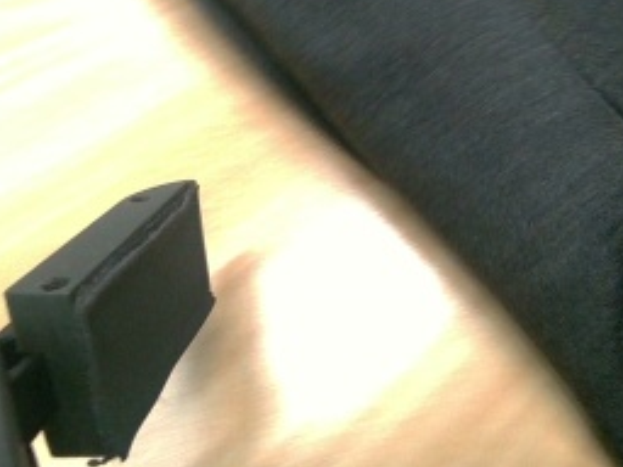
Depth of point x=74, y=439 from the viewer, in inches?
roughly 2.9in
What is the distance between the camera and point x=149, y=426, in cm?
roughly 11.4cm
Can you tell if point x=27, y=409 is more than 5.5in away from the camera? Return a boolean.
false
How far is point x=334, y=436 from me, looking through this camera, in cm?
roughly 10.9cm
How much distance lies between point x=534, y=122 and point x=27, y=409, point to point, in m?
roughly 0.093m
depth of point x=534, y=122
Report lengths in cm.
roughly 9.8cm
